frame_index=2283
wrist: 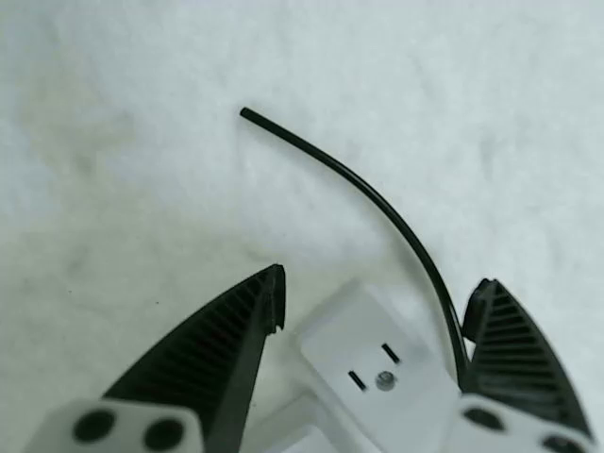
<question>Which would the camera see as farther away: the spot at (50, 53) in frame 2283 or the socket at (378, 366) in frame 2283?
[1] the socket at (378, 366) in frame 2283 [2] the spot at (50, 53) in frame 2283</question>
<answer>2</answer>
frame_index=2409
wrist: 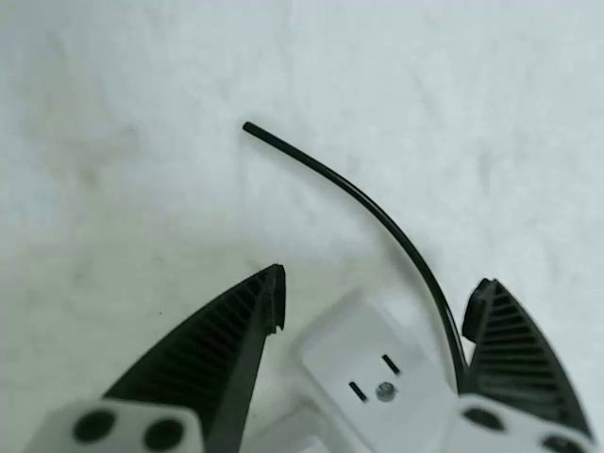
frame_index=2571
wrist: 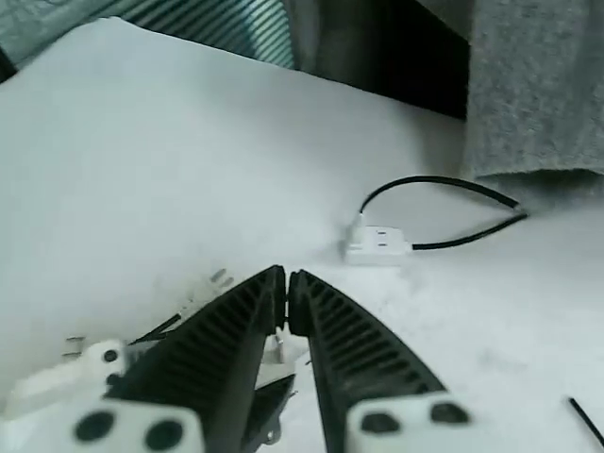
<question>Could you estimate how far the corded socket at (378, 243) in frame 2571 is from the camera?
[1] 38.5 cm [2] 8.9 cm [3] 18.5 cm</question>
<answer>1</answer>
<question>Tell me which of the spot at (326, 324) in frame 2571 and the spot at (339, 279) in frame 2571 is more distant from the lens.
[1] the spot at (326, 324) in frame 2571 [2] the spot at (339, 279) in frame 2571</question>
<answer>2</answer>
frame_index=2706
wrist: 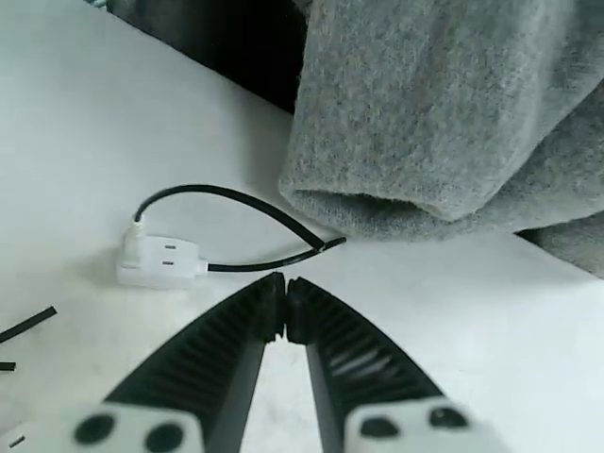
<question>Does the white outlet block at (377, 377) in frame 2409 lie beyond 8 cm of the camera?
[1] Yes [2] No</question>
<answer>1</answer>
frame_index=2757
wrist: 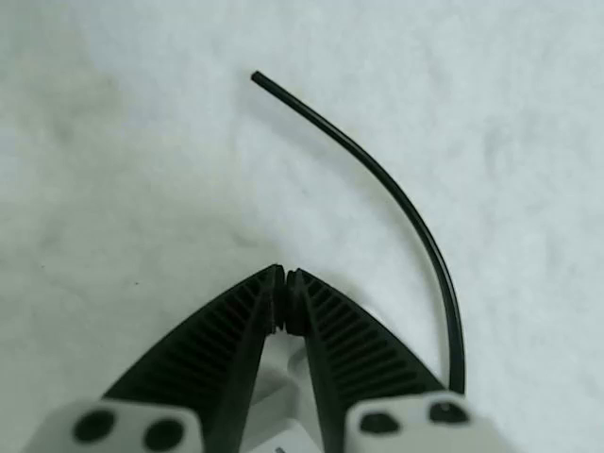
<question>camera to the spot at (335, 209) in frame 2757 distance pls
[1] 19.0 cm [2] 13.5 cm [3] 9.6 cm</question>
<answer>2</answer>
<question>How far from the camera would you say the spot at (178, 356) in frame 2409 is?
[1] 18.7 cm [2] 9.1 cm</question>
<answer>2</answer>
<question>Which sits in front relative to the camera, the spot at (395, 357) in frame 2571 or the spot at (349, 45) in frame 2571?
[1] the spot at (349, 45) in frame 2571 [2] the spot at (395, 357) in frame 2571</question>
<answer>2</answer>
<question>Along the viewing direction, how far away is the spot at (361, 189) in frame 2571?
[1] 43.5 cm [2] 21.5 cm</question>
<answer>1</answer>
